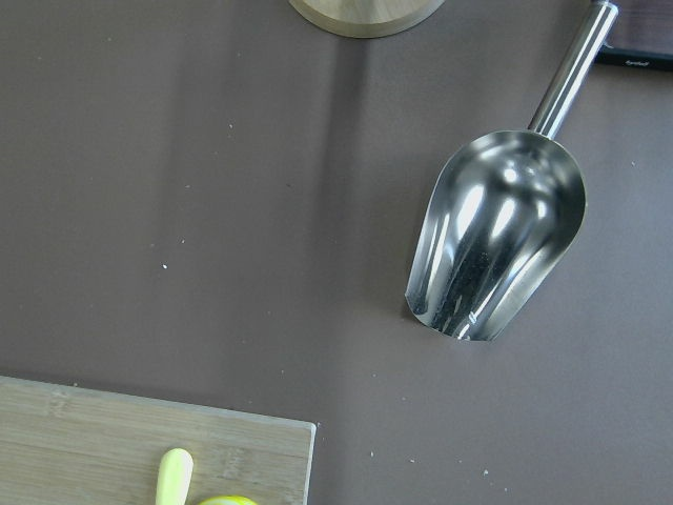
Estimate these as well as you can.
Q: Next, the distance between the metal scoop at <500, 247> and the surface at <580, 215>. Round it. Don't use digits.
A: five centimetres
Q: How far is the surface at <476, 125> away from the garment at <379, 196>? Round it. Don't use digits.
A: not in this picture
